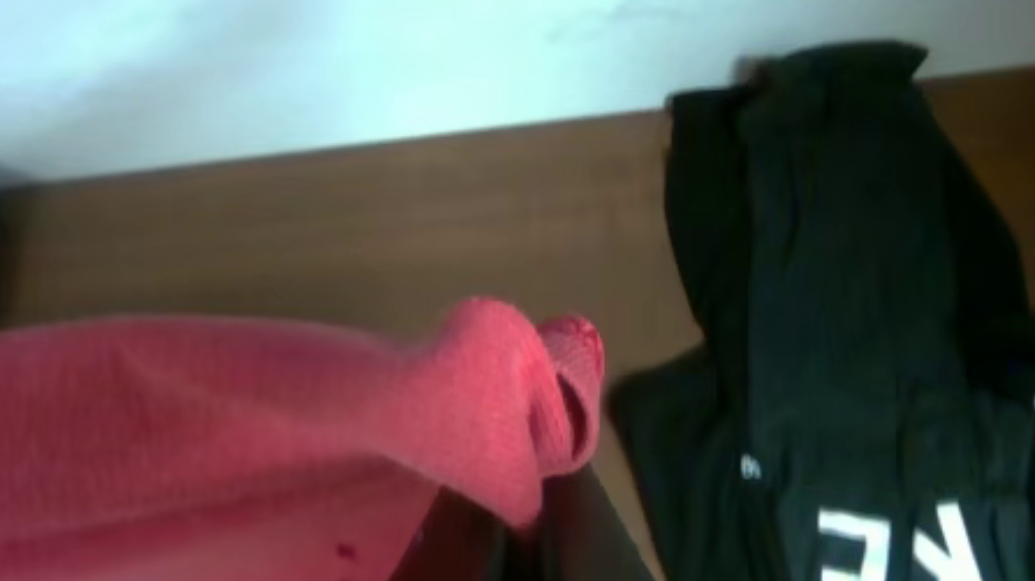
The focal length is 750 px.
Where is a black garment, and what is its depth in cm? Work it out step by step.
Position in the image: (874, 258)
Edges: (627, 454), (1028, 316)
Size in the image = sqrt((1028 - 627)^2 + (454 - 316)^2) = 424 px
Actual size ≈ 32.4 cm
Distance from the camera = focal length * actual size / size in the image = 750 * 32.4 / 424 = 57.3 cm
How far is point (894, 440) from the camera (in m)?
0.538
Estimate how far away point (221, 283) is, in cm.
70.8
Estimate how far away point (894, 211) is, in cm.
64.0
